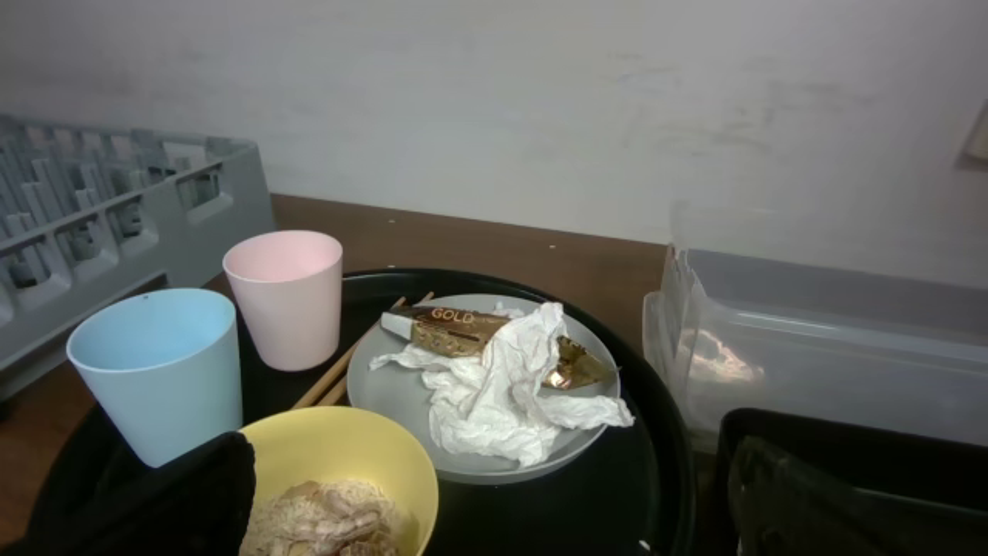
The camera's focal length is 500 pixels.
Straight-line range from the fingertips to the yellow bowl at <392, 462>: 18.5 cm.
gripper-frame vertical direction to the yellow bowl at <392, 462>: Down.
